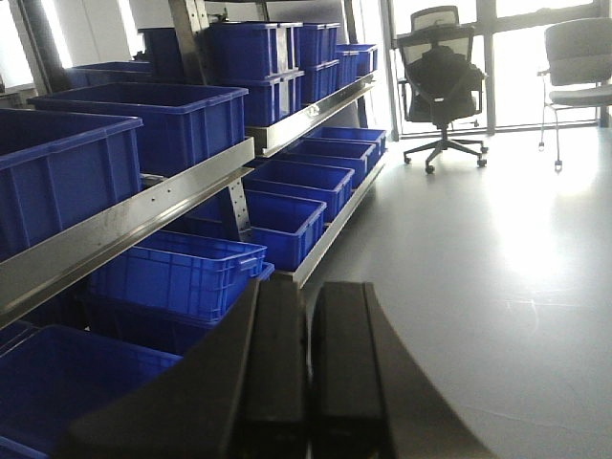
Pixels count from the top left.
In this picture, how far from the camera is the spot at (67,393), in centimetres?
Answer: 119.3 cm
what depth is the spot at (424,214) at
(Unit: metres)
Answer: 2.665 m
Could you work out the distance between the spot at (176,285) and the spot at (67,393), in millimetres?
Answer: 373 mm
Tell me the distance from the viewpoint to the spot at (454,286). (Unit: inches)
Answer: 74.4 in
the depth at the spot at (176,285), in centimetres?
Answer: 123.4 cm
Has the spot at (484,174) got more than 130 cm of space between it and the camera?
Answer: yes
